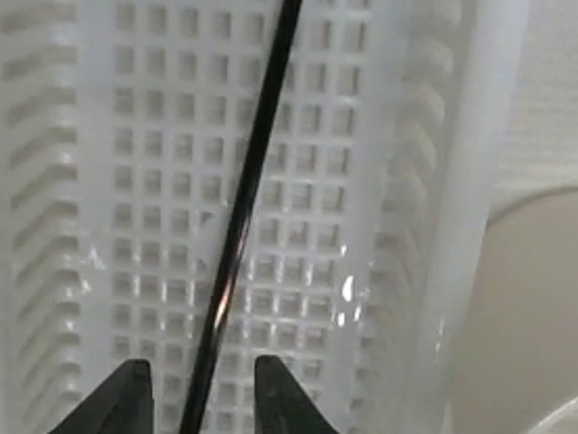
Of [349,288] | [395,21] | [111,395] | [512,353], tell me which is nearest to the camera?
[111,395]

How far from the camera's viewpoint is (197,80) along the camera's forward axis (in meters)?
0.191

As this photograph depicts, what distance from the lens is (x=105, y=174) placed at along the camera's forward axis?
0.200 meters

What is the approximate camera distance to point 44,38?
0.604 feet

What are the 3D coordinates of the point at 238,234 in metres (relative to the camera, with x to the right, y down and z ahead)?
(-0.012, 0.004, 0.201)

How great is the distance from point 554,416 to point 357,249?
84 millimetres

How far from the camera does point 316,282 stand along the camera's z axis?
20.9 centimetres

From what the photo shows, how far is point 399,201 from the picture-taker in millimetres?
194

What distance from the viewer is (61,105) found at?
192 mm

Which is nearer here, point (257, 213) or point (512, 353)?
point (512, 353)

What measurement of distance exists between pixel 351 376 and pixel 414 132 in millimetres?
69

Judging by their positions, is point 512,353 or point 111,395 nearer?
point 111,395

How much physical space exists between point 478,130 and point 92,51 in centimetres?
9.0

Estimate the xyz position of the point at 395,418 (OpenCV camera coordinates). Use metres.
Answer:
(0.024, 0.045, 0.185)

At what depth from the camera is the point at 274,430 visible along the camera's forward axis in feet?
0.343

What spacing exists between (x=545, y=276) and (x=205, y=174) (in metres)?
0.082

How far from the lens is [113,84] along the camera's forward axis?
192 mm

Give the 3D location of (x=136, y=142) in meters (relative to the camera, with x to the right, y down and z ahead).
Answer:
(-0.037, -0.018, 0.197)

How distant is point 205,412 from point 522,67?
0.393 feet

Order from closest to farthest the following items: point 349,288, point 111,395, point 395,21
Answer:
1. point 111,395
2. point 395,21
3. point 349,288

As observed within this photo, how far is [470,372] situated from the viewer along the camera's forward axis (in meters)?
0.159
